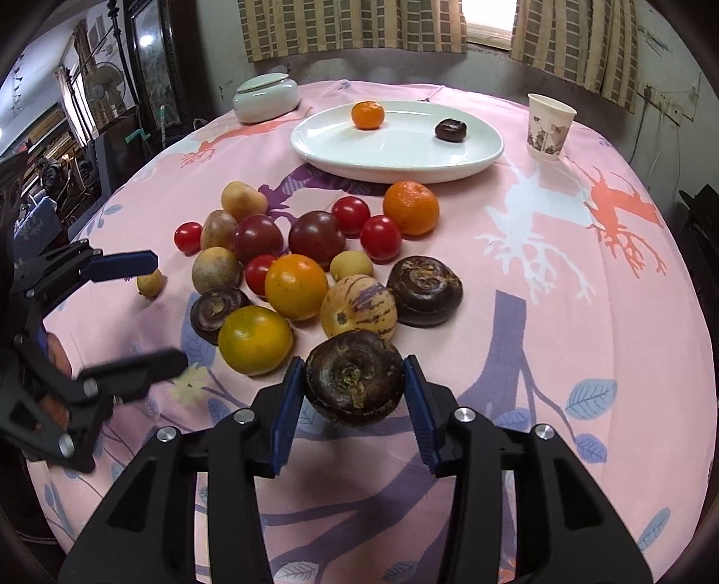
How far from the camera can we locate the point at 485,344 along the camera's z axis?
15.0 centimetres

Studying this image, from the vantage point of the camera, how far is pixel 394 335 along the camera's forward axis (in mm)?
161

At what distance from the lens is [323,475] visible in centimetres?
11.6

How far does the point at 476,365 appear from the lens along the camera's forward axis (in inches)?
5.64

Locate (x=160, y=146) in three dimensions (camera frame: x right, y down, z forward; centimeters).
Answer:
(-120.3, -90.8, 120.6)

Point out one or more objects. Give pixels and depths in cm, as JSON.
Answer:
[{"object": "dark purple round fruit", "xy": [353, 378], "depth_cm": 10.4}, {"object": "small yellow fruit", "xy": [151, 283], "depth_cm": 19.0}, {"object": "striped melon-like fruit", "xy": [357, 312], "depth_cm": 13.2}, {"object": "orange tomato", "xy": [297, 285], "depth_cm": 14.7}]

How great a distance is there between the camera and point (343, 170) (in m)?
0.23

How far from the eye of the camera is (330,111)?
34.1 centimetres

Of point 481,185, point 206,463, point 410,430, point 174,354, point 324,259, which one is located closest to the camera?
point 206,463

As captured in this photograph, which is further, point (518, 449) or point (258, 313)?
point (258, 313)

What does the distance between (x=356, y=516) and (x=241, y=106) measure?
60.1cm

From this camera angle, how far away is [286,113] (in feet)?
1.48

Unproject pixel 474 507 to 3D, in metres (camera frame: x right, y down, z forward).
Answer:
(0.026, 0.047, 0.043)

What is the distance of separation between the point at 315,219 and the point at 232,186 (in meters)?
0.10

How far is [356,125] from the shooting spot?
1.104ft

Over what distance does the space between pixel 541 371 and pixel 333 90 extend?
63.6 cm

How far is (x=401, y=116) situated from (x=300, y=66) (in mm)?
954
